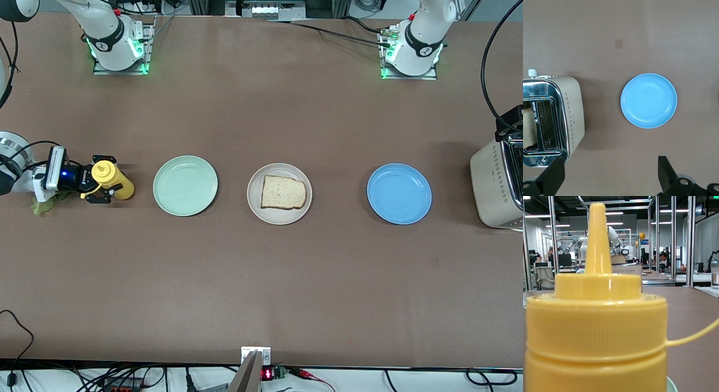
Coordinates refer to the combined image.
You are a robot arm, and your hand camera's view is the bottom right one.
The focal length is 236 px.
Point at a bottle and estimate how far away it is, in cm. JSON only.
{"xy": [598, 366], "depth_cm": 7.7}
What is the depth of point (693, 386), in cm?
37.1
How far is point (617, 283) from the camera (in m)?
0.084
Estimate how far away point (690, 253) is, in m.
1.638
